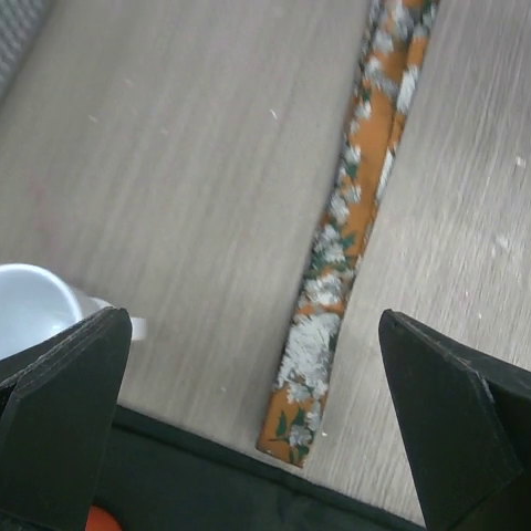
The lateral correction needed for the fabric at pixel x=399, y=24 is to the right.
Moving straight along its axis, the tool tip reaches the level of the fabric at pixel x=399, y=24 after 11.5 inches.
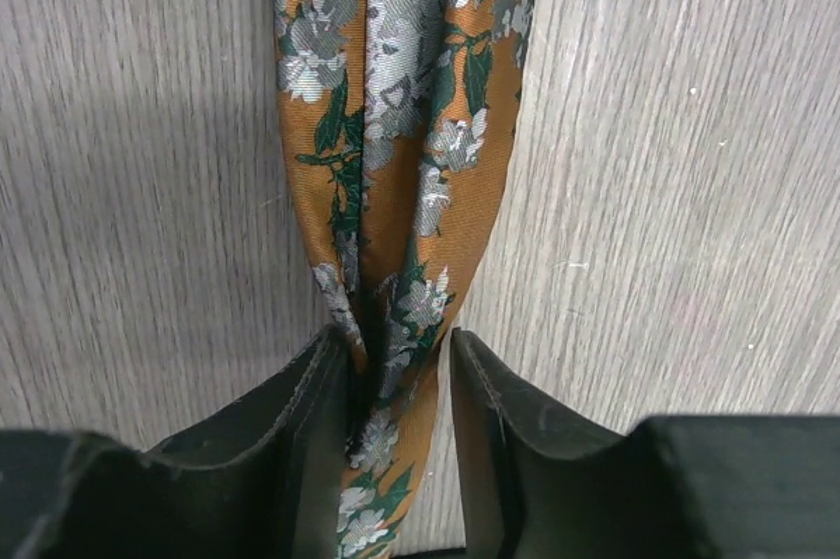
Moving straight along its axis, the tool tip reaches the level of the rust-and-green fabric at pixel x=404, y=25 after 0.7 inches.
